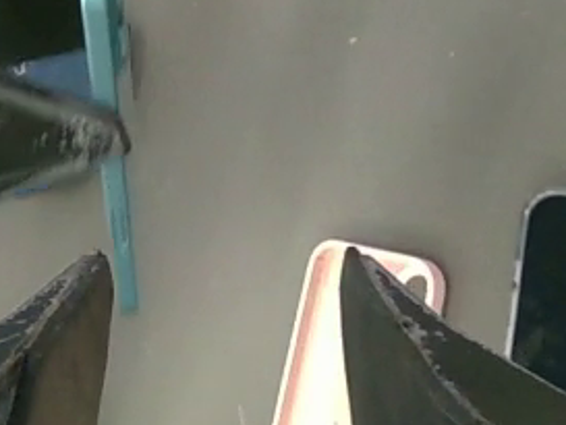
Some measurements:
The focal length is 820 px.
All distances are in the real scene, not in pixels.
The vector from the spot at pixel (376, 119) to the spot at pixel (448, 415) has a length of 341 mm.
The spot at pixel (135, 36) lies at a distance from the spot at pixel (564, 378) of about 381 mm.
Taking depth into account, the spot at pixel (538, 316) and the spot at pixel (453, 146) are 91 mm apart.
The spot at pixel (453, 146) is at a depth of 381 mm.
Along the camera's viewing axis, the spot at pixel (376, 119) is 414 mm out.
